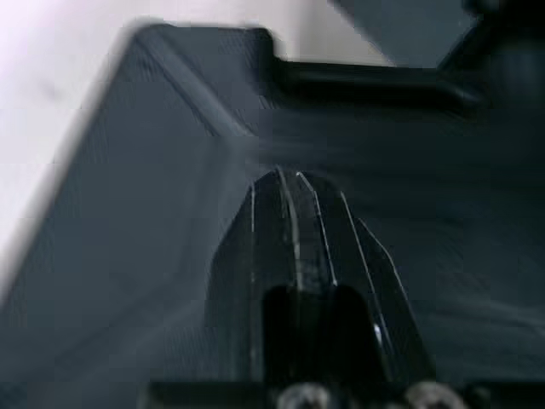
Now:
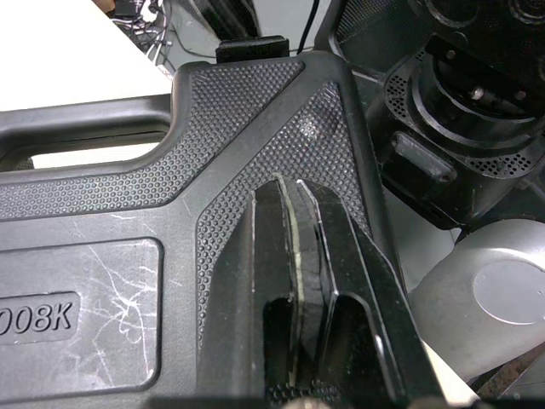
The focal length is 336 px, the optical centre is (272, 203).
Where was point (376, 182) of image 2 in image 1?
moved
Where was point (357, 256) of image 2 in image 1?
on the gripper
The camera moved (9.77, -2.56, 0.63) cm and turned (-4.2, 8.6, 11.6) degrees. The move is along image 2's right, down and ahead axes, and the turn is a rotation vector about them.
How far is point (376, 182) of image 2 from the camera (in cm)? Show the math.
In image 1: it moved, so can't triangulate
Depth ≈ 12.2 cm
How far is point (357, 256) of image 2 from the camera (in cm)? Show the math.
In image 1: it moves with the camera, so can't triangulate
Depth ≈ 6.3 cm
